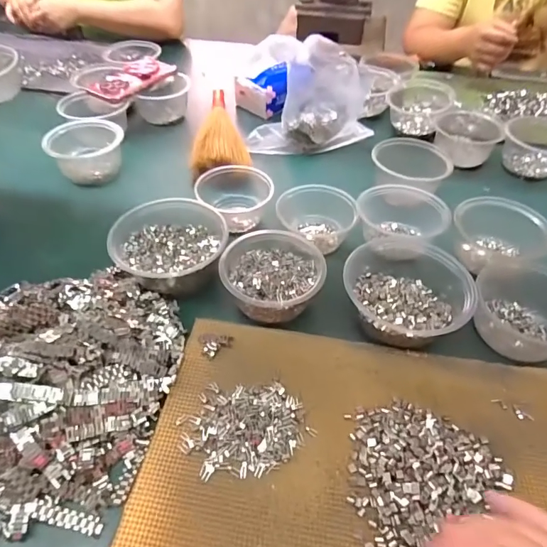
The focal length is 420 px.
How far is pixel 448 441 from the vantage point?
370 mm

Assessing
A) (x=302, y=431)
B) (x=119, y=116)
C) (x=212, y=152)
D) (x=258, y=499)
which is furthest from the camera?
(x=119, y=116)

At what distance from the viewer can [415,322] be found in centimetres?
44.0

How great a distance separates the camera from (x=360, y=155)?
708 millimetres

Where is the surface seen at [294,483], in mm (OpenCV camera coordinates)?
(18, 177, 351)

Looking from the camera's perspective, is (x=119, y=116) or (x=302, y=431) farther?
(x=119, y=116)

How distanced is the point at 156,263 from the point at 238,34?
66.28 inches

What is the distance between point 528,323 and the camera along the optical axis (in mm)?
476

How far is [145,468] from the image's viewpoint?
35.9 cm

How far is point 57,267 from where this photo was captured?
66.7 cm

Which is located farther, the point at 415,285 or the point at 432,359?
the point at 415,285

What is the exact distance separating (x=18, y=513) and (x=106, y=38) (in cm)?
118.3

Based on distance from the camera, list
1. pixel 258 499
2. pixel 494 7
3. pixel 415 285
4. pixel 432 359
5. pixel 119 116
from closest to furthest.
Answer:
pixel 258 499, pixel 432 359, pixel 415 285, pixel 119 116, pixel 494 7

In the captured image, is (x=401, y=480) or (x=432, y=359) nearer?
(x=401, y=480)

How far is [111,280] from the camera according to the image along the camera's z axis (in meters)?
0.50

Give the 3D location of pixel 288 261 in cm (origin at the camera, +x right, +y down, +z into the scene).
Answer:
(1.7, -1.4, 49.3)

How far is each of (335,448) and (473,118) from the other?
66.6 cm

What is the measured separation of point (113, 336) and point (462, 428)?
1.130 ft

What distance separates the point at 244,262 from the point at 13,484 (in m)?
0.29

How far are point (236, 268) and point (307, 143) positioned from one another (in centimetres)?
35.0

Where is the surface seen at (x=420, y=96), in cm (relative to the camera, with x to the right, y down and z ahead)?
(28.6, -34.3, 81.0)

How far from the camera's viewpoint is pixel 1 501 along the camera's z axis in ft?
1.10

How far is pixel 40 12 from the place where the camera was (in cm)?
98.8
